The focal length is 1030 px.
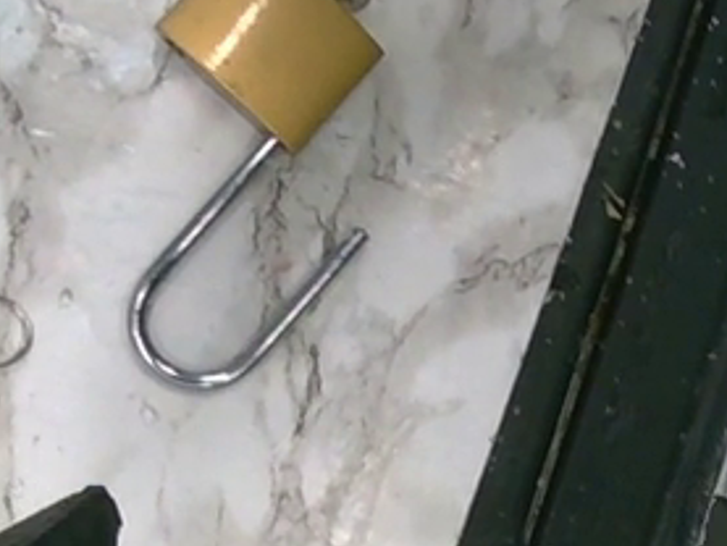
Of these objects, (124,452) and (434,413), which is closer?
(124,452)

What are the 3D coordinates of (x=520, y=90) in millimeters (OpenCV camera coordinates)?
(56, -63, 368)

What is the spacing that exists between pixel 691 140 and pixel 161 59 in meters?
0.191

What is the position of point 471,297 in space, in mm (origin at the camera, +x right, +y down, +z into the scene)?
(38, 9, 359)

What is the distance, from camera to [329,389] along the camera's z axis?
1.139ft

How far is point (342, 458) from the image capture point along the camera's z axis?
34.6 centimetres

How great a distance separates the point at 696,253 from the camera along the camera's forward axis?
38.0 cm

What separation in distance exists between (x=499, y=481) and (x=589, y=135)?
128mm

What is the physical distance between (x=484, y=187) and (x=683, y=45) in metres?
0.096

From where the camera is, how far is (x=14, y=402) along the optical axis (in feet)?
1.072

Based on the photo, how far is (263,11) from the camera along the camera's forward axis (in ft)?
1.085

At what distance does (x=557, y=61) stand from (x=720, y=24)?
6.9 cm

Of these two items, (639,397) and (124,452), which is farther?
(639,397)

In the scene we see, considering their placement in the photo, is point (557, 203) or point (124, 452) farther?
point (557, 203)

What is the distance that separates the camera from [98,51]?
0.339m

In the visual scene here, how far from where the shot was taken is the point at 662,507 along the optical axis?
0.370 m

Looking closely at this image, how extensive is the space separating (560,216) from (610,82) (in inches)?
2.06

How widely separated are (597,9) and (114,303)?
0.648 ft

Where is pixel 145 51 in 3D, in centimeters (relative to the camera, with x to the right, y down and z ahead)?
(-6.8, -6.9, 34.2)

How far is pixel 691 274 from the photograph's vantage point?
1.243 ft

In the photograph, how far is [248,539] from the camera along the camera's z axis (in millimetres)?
338
